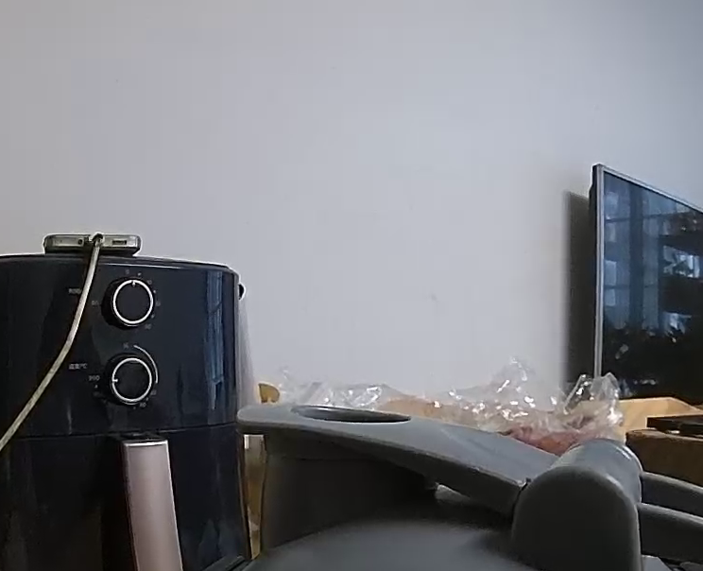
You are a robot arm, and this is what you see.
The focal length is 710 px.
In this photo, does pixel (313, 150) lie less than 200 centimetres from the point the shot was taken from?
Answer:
yep
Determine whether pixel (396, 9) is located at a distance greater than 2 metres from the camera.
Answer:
nope
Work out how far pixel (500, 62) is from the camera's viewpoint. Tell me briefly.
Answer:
The distance between the lens and pixel (500, 62) is 148.4 centimetres.
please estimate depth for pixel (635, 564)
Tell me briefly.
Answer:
In this image, the depth of pixel (635, 564) is roughly 8.6 centimetres.
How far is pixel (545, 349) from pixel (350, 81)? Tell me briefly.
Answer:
A string stretched from pixel (545, 349) to pixel (350, 81) would measure 73.1 centimetres.
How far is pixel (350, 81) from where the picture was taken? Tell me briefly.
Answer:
Looking through the camera, pixel (350, 81) is about 125.4 centimetres away.
